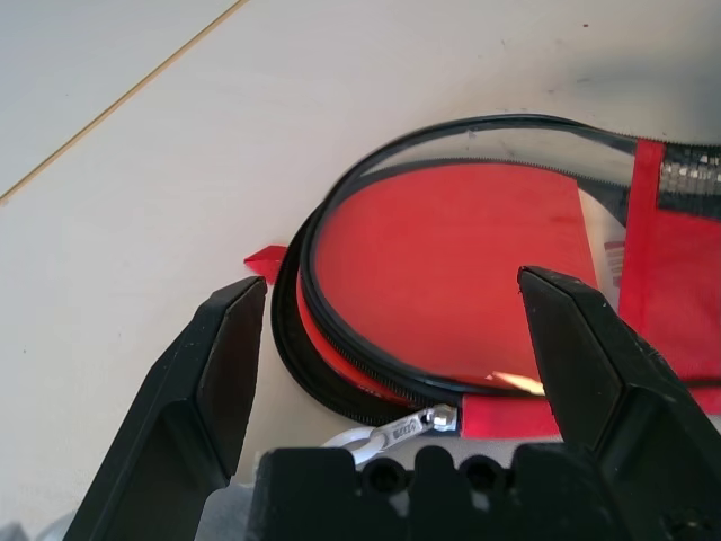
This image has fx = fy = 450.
Operator: Compare pixel [295, 477] with pixel [277, 361]: which one is closer to the camera?
Robot: pixel [295, 477]
Operator: Check which of pixel [420, 370] and pixel [639, 425] is farther from the camera.
Robot: pixel [420, 370]
Operator: Camera-to-pixel [621, 477] range? I need it in mm.
Robot: 79
Operator: Tell me whether pixel [412, 291] is closer to the camera than pixel [152, 454]. Write 1 for yes and 0 for no.
Robot: 0
